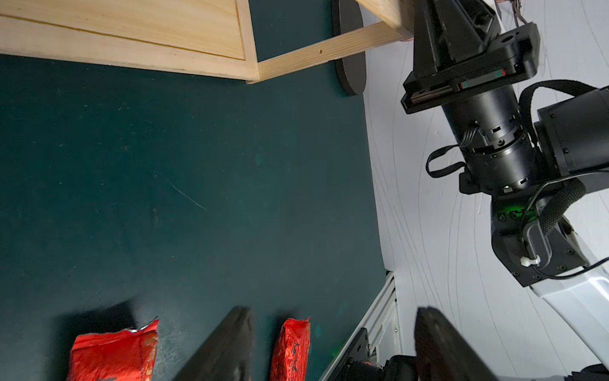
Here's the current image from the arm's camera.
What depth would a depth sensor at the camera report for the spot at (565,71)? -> About 0.475 m.
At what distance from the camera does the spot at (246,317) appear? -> It's roughly 0.100 m from the lens.
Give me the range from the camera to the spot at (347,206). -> Approximately 0.570 m.
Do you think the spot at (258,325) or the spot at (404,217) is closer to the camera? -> The spot at (258,325), by the look of it.
